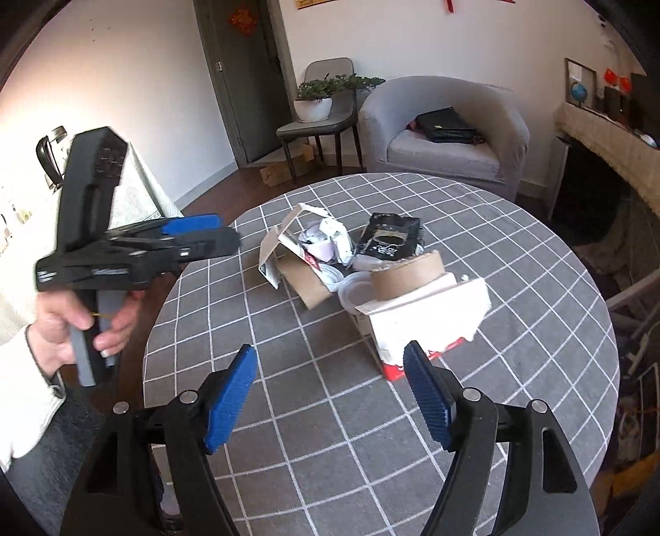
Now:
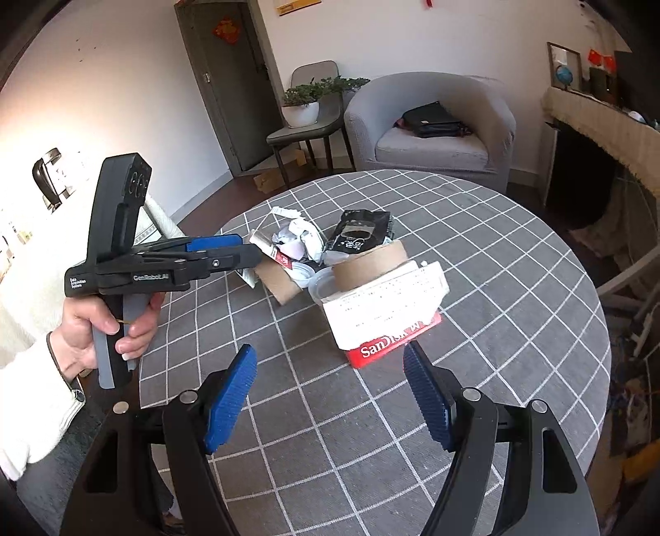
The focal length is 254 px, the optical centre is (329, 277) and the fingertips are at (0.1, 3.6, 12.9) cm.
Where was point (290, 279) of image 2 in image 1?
[320, 282]
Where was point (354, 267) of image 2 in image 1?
[397, 276]
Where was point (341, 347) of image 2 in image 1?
[384, 361]
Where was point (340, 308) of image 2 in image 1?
[387, 320]
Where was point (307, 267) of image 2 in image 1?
[335, 270]
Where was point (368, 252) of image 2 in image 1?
[410, 261]
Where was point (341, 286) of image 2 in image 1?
[380, 295]
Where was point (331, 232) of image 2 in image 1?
[358, 234]
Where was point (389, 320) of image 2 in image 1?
[434, 335]
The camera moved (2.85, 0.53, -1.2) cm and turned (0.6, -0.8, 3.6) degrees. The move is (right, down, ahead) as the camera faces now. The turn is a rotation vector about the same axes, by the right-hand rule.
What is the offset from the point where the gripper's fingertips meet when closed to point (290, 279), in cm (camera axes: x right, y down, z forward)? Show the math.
In image 1: (320, 282)
Lens distortion: small
Corrected for the turn = (320, 282) rotated by (-0.6, 0.8, -3.6) degrees = (324, 285)
Shift in x = 324 - 290 = 34 px
Pixels from centre = 324 - 329 = -5 px
Depth = (focal length · move right - pixels from centre · move ahead) / shift = (254 · 2.85 - (-5) · (-1.2)) / 34 = (723.9 - 6) / 34 = 717.9 / 34 = 21.1 cm
Right of the camera = (x - centre x) · depth / focal length = (290 - 329) · 21.1 / 254 = -3.2 cm
Down from the camera = (y - centre y) · depth / focal length = (279 - 277) · 21.1 / 254 = 0.2 cm
From the fingertips = (right, down, depth) - fingertips = (-3.2, 0.2, 21.1) - (0.1, 3.6, 12.9) = (-3.3, -3.4, 8.2) cm
Between the fingers? no
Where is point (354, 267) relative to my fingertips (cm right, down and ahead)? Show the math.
In image 1: (397, 276)
Lens distortion: small
Corrected for the turn = (397, 276) rotated by (-0.6, 0.8, -3.6) degrees = (401, 274)
Shift in x = 401 - 354 = 47 px
Pixels from centre = 401 - 329 = 72 px
Depth = (focal length · move right - pixels from centre · move ahead) / shift = (254 · 2.85 - 72 · (-1.2)) / 47 = (723.9 - (-86.4)) / 47 = 810.3 / 47 = 17.2 cm
Right of the camera = (x - centre x) · depth / focal length = (354 - 329) · 17.2 / 254 = 1.7 cm
Down from the camera = (y - centre y) · depth / focal length = (267 - 277) · 17.2 / 254 = -0.7 cm
From the fingertips = (right, down, depth) - fingertips = (1.7, -0.7, 17.2) - (0.1, 3.6, 12.9) = (1.6, -4.3, 4.3) cm
Between the fingers? no
